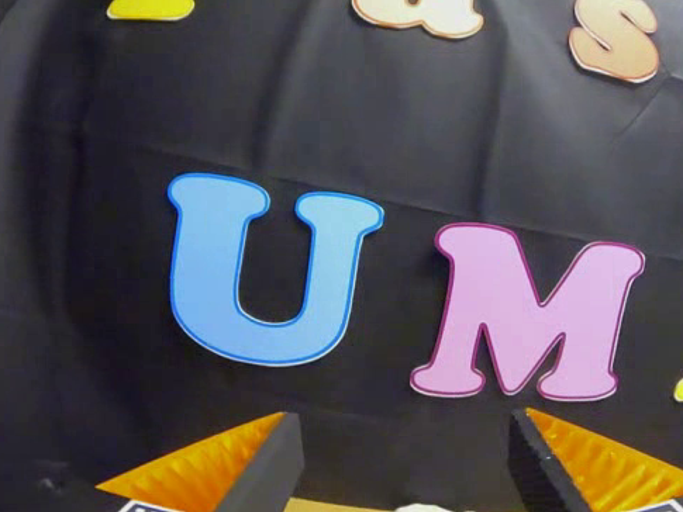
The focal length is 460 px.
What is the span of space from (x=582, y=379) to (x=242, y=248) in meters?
0.607

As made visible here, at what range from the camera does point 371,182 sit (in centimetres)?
69.2

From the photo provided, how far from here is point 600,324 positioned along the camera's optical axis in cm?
65.2

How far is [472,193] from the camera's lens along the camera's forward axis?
681 millimetres

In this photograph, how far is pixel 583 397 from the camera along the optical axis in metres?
0.648

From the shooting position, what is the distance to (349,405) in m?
0.699

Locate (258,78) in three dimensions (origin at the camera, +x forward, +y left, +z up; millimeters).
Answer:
(698, 150, 335)

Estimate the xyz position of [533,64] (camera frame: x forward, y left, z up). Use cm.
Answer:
(67.8, -33.4, 38.7)

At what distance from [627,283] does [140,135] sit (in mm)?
894

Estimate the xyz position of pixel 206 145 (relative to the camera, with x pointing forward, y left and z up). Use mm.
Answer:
(703, 229, 201)

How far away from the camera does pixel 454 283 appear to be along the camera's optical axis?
0.683 m

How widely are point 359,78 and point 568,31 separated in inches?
17.10

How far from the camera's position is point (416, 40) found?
69.0 centimetres

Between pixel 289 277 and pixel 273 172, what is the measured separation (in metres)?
0.190

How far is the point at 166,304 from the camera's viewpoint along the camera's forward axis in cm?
71.5

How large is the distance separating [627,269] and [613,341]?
0.143 m

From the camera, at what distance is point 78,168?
72.5cm

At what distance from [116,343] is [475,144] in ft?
2.433
